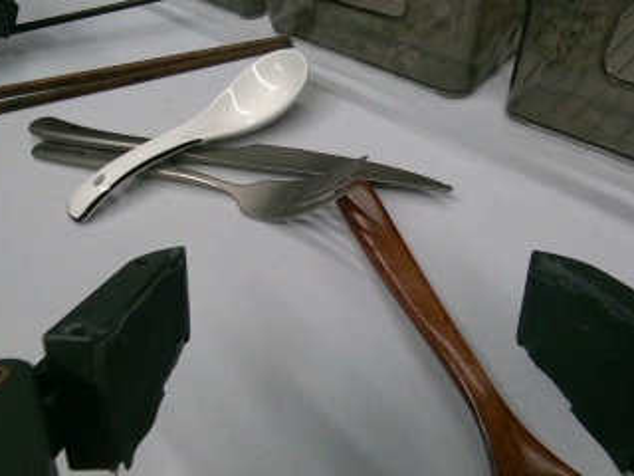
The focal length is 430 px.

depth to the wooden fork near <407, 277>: 14.9 cm
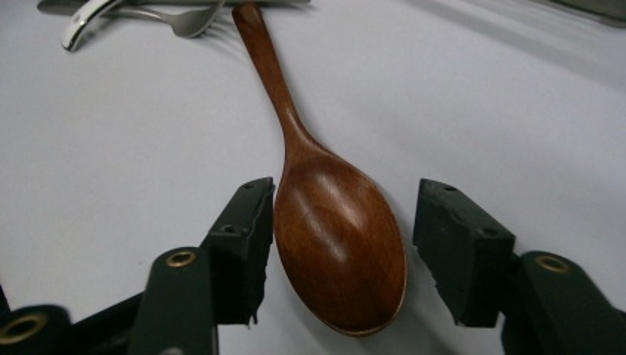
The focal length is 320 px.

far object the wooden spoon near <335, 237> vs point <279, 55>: Point <279, 55>
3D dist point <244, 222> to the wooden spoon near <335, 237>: 2.7 cm
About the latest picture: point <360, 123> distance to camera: 13.9 cm
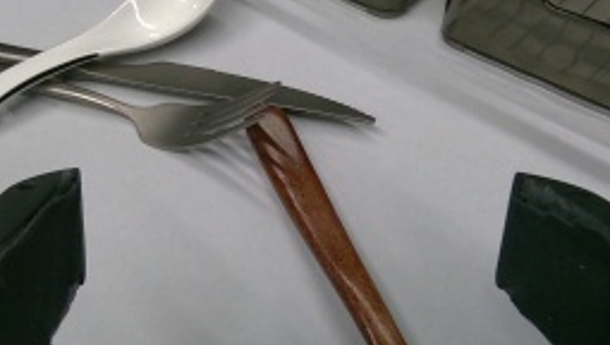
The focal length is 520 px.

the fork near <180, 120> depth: 19.1 cm
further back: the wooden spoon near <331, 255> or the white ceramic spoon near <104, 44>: The white ceramic spoon
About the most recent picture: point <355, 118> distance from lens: 18.9 cm
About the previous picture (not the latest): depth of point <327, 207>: 9.1 cm
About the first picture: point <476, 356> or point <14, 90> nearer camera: Point <476, 356>
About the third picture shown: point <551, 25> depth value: 19.1 cm
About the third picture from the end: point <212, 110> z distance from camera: 21.5 cm
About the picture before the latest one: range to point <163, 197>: 14.4 cm
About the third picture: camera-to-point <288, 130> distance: 18.6 cm
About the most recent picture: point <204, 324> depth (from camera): 14.6 cm
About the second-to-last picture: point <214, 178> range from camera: 14.3 cm
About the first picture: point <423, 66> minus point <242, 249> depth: 4.6 cm
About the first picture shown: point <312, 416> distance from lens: 12.7 cm
